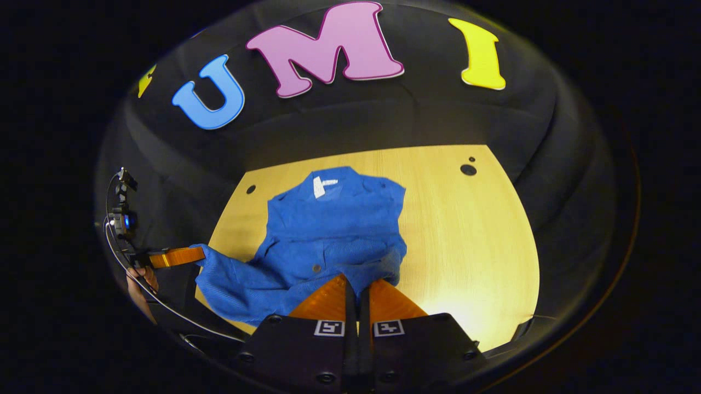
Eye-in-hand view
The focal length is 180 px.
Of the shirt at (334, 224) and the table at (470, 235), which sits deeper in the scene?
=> That's the shirt.
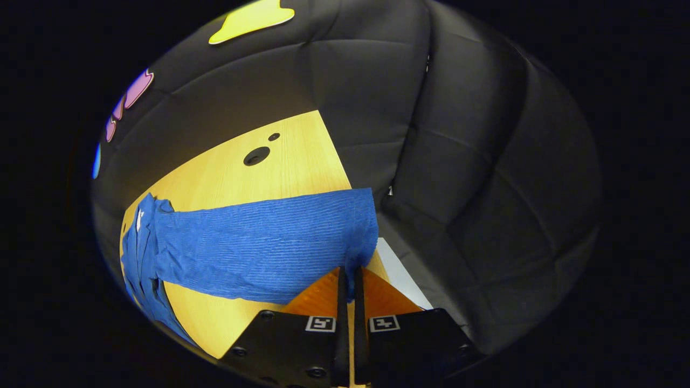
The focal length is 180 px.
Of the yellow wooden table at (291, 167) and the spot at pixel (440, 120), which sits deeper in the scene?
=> That's the spot at pixel (440, 120).
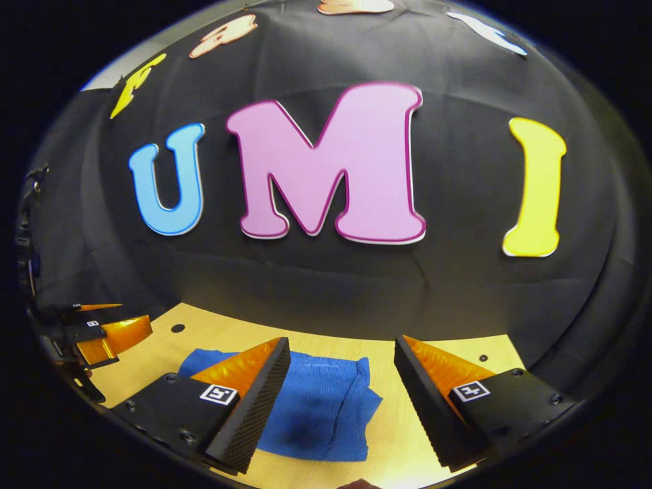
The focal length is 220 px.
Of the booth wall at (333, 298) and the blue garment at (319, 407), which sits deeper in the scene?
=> That's the booth wall.
